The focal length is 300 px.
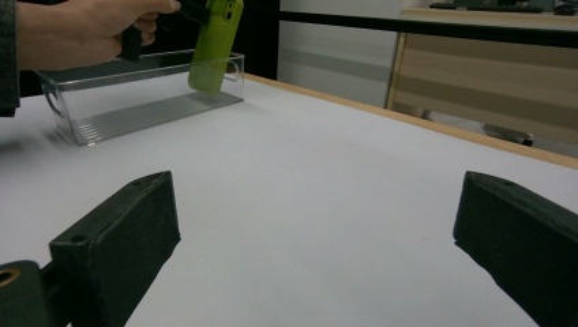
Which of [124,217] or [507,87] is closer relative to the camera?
[124,217]

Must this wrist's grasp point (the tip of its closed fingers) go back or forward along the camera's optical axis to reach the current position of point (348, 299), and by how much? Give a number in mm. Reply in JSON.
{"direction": "forward", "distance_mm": 65}

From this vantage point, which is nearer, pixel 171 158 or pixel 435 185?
pixel 435 185

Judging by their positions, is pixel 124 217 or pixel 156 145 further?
pixel 156 145

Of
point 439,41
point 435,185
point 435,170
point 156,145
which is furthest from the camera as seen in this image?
point 439,41

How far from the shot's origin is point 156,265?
8.0 centimetres

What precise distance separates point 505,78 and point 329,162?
1.265 metres

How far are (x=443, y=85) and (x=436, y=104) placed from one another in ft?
0.306

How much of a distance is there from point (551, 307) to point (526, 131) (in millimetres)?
1493

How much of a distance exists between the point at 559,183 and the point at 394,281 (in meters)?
0.242

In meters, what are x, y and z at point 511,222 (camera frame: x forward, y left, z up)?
(0.073, -0.056, -0.015)

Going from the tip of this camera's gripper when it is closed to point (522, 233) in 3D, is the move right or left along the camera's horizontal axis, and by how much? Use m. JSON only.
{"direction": "right", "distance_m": 0.048}

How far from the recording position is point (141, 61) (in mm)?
439

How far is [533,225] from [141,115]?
0.401 m

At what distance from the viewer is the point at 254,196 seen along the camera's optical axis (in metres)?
0.266

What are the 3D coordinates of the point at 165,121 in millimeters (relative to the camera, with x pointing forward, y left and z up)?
(409, 169, 59)

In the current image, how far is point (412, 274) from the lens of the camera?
7.70 inches

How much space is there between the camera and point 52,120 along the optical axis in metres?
0.406

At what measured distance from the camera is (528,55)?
1.125 m

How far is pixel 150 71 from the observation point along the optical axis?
0.364 metres

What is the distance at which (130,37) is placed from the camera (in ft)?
1.267

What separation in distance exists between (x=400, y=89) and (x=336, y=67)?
14.59 inches

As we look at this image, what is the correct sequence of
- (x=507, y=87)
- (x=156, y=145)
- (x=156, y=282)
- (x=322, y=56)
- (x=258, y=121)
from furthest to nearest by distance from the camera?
(x=322, y=56) > (x=507, y=87) > (x=258, y=121) > (x=156, y=145) > (x=156, y=282)

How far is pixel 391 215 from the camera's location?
249 mm

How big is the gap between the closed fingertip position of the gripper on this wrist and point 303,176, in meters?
0.187

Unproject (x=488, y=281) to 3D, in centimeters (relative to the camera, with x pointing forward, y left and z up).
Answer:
(19.2, -13.2, -7.7)

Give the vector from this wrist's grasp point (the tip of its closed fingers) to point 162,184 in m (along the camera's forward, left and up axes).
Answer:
(-0.029, 0.044, 0.002)
